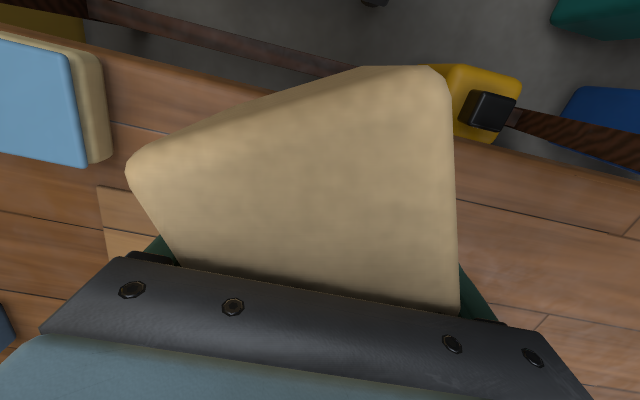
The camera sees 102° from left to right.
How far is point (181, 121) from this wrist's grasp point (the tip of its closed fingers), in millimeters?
173

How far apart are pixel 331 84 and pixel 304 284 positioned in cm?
5.4

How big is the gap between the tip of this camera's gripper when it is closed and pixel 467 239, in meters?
0.22

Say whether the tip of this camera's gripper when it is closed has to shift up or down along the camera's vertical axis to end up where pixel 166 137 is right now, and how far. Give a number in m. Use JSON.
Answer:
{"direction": "up", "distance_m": 0.020}

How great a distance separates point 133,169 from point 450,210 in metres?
0.07

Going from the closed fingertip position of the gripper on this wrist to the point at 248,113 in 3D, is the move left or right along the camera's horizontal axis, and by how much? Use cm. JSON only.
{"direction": "left", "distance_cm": 1.9}

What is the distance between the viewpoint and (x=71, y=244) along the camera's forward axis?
306 millimetres

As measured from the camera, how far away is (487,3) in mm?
863

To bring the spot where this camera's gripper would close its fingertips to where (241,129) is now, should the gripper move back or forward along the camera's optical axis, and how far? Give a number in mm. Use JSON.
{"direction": "back", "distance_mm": 96}

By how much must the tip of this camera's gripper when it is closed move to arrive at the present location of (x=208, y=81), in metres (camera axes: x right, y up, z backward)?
(-0.099, 0.108, -0.075)

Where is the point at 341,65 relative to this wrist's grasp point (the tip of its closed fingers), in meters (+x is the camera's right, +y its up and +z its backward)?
(0.057, 0.376, -0.570)

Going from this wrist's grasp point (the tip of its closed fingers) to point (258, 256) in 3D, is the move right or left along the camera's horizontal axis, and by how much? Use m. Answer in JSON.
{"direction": "left", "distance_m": 0.018}

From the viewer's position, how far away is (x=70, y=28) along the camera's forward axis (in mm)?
865

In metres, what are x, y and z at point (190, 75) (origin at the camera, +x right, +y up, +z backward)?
(-0.113, 0.108, -0.228)

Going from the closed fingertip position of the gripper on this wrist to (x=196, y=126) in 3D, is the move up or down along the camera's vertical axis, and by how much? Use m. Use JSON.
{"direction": "up", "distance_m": 0.024}

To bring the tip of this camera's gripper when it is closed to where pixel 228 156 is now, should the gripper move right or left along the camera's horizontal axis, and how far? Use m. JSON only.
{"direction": "left", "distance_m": 0.022}

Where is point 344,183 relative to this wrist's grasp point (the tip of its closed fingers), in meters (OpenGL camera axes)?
(0.003, 0.008, 0.094)

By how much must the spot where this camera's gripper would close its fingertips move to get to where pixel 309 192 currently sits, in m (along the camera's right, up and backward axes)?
(-0.005, 0.006, 0.093)

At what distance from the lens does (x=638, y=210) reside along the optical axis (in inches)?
10.78

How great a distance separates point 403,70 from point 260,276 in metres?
0.06
